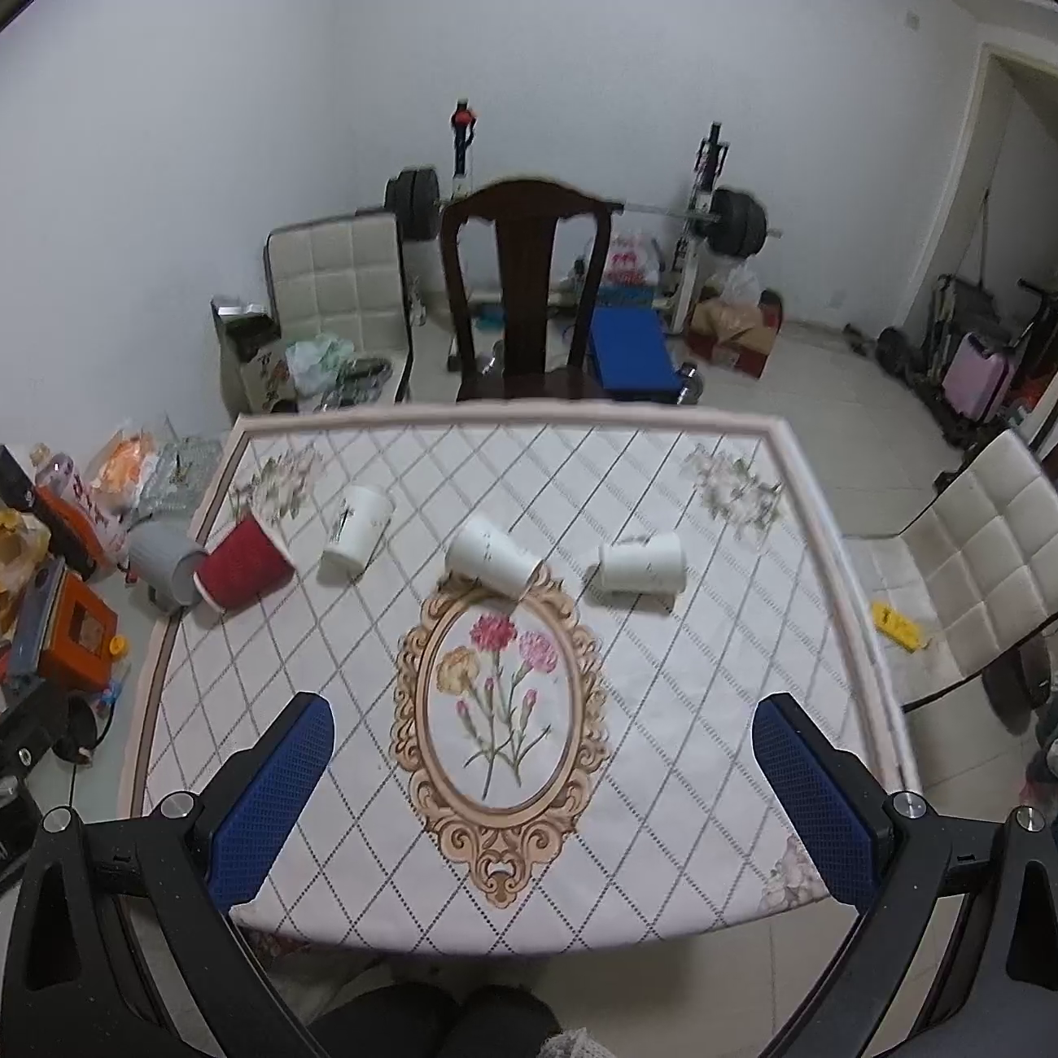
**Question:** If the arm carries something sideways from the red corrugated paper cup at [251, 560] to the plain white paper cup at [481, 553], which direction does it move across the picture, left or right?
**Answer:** right

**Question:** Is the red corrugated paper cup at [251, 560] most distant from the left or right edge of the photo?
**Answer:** right

